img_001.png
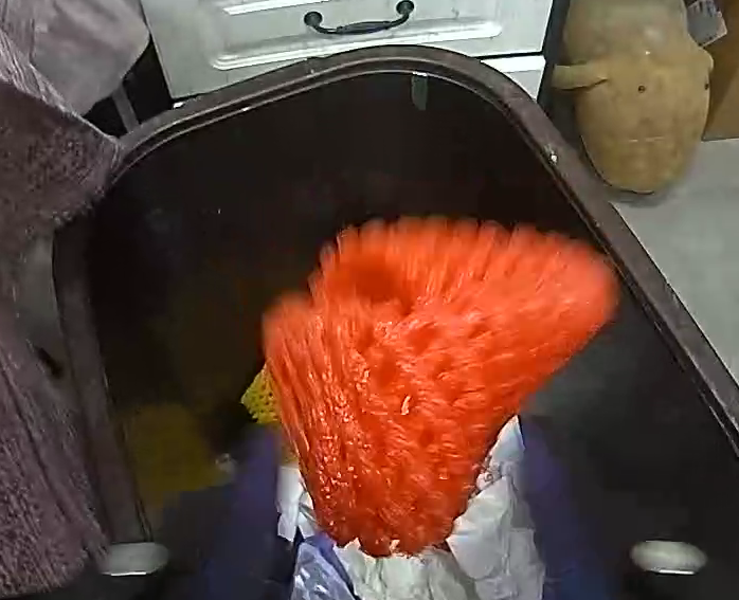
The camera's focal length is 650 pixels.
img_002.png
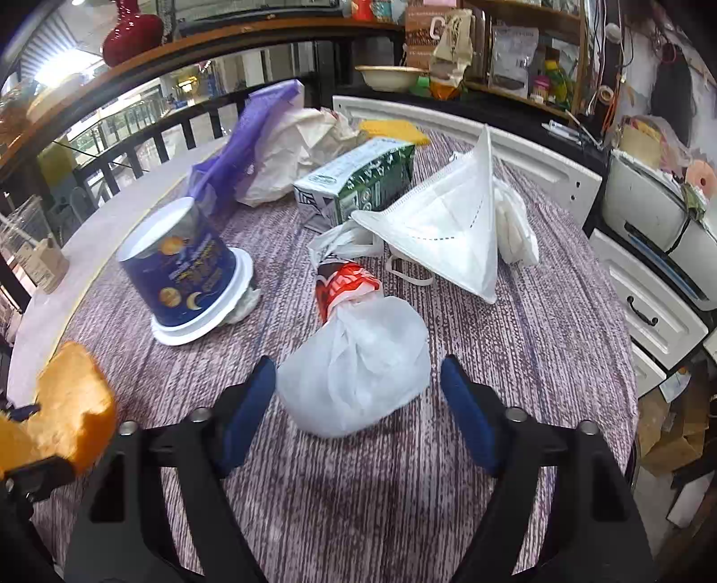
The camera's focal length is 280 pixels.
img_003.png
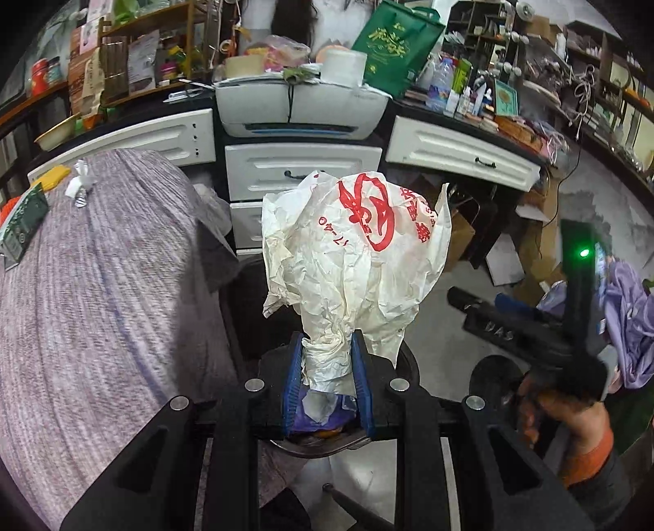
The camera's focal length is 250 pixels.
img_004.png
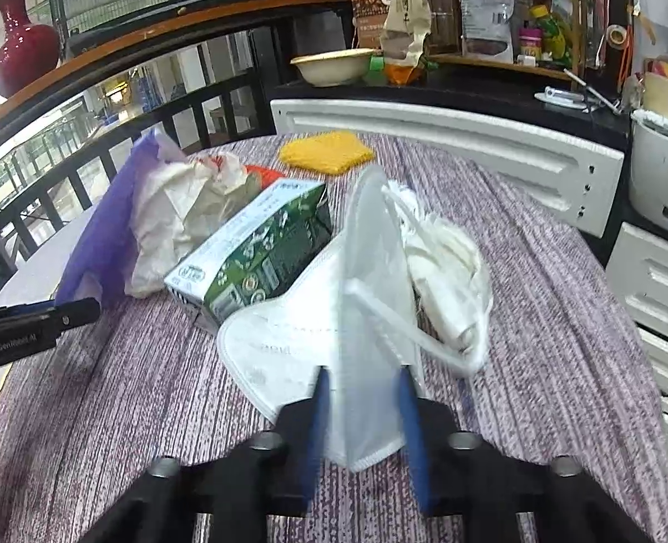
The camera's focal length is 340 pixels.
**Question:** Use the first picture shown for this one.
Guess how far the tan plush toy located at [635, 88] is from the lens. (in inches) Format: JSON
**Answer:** {"value_in": 29.5}

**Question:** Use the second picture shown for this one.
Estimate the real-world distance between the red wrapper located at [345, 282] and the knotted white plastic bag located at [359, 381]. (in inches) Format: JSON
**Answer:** {"value_in": 2.1}

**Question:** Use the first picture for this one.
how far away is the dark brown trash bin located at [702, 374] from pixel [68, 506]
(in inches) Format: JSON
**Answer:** {"value_in": 8.2}

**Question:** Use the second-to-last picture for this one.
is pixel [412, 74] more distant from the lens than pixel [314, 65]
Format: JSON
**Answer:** {"value": true}

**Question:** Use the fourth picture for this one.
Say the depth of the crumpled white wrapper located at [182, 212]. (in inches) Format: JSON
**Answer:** {"value_in": 8.7}

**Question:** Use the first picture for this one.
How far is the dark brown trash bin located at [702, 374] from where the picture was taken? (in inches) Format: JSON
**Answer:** {"value_in": 8.1}

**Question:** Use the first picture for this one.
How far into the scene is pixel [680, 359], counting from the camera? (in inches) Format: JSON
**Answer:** {"value_in": 8.3}

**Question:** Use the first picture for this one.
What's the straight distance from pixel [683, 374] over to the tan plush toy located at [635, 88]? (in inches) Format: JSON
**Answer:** {"value_in": 25.8}

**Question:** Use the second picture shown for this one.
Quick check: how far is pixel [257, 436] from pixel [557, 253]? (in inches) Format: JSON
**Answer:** {"value_in": 10.6}

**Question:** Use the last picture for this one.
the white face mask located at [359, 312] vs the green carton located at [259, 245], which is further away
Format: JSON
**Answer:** {"value": "green carton"}

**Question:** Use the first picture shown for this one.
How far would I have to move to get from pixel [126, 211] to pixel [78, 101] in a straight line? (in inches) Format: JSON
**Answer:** {"value_in": 16.7}

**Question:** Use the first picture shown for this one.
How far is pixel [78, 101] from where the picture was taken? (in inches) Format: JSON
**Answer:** {"value_in": 23.9}

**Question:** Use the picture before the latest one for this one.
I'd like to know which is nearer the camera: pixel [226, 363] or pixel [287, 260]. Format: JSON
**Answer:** {"value": "pixel [287, 260]"}

